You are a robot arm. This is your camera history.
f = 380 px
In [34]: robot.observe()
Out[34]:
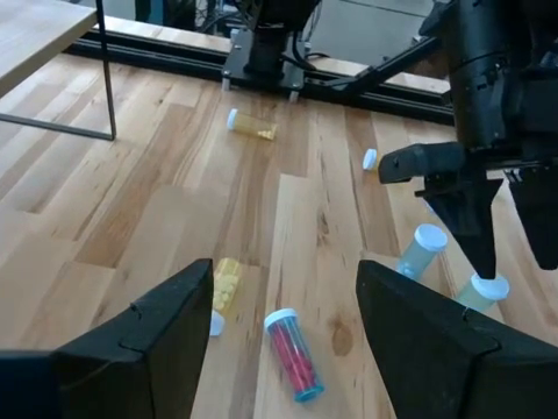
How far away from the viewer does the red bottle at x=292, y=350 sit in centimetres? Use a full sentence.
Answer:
The picture puts the red bottle at x=292, y=350 at a depth of 27.4 cm.
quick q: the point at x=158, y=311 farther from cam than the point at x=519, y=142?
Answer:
No.
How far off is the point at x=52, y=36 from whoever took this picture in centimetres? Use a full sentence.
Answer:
In this image, the depth of the point at x=52, y=36 is roughly 28.5 cm.
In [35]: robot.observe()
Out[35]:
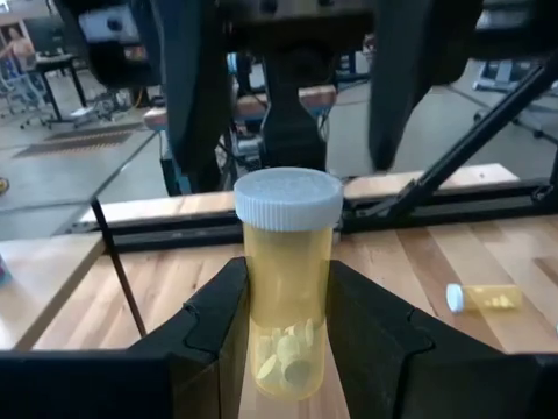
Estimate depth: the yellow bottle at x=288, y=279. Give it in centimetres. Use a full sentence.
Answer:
The camera is separated from the yellow bottle at x=288, y=279 by 9.6 cm.
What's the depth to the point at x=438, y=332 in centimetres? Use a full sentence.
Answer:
The z-distance from the camera to the point at x=438, y=332 is 6.7 cm.
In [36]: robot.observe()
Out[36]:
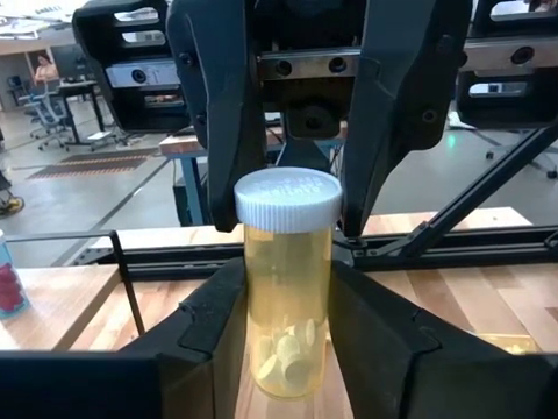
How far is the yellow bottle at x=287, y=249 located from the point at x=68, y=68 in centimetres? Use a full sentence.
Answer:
The distance of the yellow bottle at x=287, y=249 from the point at x=68, y=68 is about 566.6 cm.
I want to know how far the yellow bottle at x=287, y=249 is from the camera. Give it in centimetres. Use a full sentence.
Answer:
The depth at the yellow bottle at x=287, y=249 is 9.3 cm.
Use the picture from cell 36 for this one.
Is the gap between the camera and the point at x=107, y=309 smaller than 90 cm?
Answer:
Yes.
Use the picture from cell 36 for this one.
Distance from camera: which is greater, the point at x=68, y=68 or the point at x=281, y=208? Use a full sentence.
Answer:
Between the point at x=68, y=68 and the point at x=281, y=208, the one lying at greater depth is the point at x=68, y=68.
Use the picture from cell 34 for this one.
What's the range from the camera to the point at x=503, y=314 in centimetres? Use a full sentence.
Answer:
The point at x=503, y=314 has a depth from the camera of 35.5 cm.
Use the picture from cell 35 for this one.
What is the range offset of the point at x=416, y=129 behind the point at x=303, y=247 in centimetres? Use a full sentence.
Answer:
Compared with the point at x=303, y=247, the point at x=416, y=129 is farther from the lens by 320.3 cm.
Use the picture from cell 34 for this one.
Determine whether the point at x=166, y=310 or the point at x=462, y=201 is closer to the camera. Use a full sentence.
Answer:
Looking at the point at x=166, y=310 and the point at x=462, y=201, what sits nearer the lens is the point at x=166, y=310.
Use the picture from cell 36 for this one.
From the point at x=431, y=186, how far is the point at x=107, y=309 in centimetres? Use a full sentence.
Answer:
Between the point at x=431, y=186 and the point at x=107, y=309, the distance is 280.8 cm.
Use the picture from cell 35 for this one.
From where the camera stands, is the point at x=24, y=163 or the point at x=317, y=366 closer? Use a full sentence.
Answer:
In the comparison between the point at x=24, y=163 and the point at x=317, y=366, the closer to the camera is the point at x=317, y=366.
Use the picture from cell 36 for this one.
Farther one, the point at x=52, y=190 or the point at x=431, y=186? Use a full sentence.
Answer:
Between the point at x=52, y=190 and the point at x=431, y=186, the object deeper in the scene is the point at x=52, y=190.
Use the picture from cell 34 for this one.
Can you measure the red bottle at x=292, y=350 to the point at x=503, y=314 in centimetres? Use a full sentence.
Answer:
The point at x=503, y=314 lies at a distance from the red bottle at x=292, y=350 of about 21.3 cm.
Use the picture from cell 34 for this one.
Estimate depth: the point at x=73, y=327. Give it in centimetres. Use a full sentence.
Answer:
The estimated depth of the point at x=73, y=327 from the camera is 27.0 cm.
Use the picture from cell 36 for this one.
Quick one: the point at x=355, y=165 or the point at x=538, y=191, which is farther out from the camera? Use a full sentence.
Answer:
Of the pair the point at x=538, y=191 and the point at x=355, y=165, the one farther out is the point at x=538, y=191.
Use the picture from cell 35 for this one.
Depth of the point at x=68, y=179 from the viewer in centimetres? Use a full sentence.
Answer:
The z-distance from the camera to the point at x=68, y=179 is 319.0 cm.
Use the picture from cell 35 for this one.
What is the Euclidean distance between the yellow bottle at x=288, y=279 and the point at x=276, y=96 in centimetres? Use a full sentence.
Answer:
In the real scene, the yellow bottle at x=288, y=279 and the point at x=276, y=96 are separated by 42.3 cm, point to point.
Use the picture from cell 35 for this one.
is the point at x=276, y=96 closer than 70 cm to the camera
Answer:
Yes.
